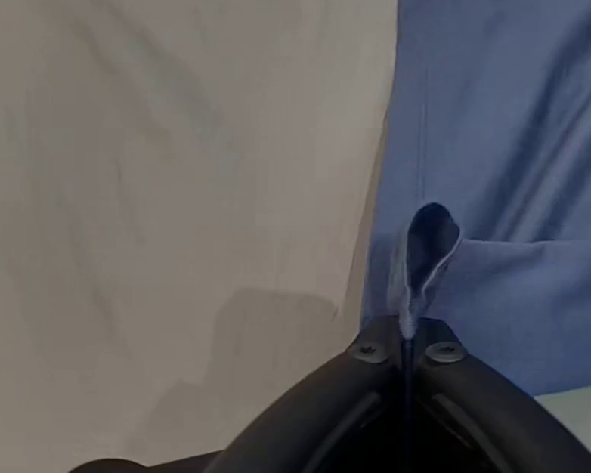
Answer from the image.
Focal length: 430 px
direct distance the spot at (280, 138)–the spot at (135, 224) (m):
0.078
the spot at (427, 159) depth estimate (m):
0.193
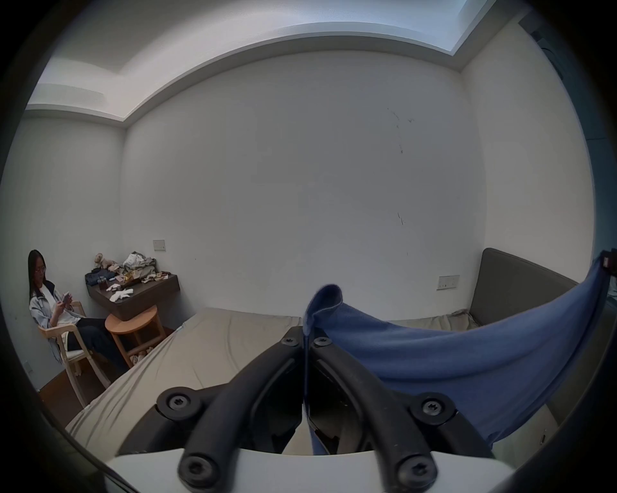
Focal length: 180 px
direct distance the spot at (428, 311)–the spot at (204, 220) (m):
1.620
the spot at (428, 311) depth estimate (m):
1.008
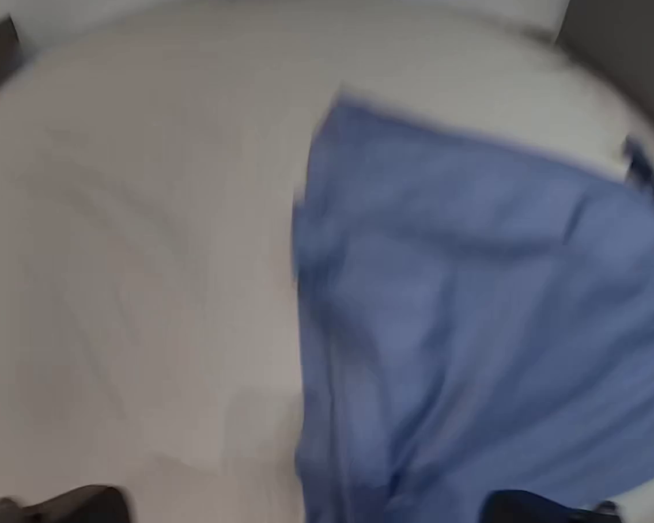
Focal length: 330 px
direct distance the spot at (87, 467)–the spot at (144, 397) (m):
0.058
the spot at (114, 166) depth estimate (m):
0.267
